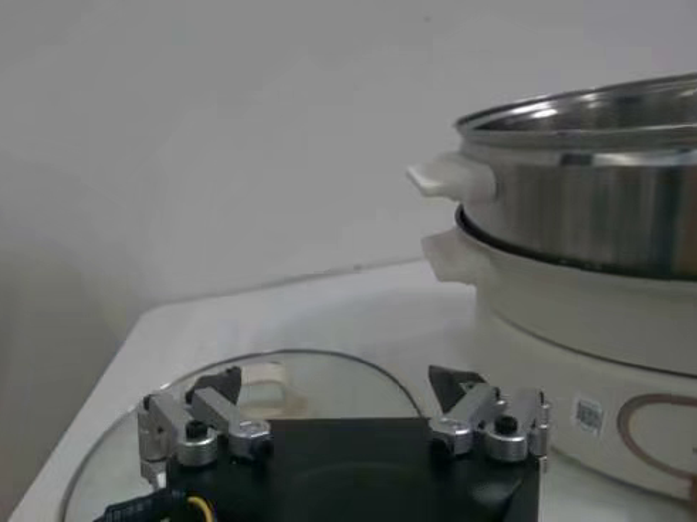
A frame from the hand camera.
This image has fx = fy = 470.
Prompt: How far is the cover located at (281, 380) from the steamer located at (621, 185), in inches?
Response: roughly 9.7 inches

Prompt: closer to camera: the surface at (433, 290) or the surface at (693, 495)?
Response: the surface at (693, 495)

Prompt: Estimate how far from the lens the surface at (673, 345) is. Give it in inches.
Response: roughly 9.9 inches

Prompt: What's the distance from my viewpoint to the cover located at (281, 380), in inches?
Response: roughly 13.5 inches

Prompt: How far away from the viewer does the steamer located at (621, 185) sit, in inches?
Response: roughly 9.2 inches

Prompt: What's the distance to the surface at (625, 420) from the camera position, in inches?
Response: roughly 10.9 inches

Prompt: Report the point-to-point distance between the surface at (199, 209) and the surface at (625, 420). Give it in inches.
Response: roughly 21.2 inches

